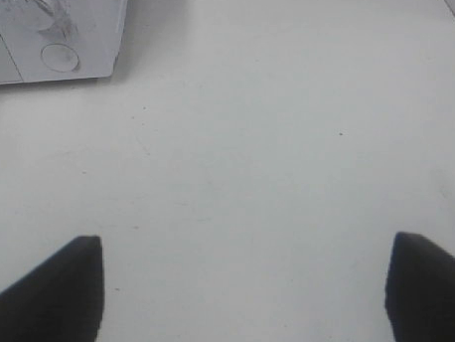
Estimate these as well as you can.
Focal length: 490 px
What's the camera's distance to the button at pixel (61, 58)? 50.3 cm
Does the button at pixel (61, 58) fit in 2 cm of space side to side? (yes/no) no
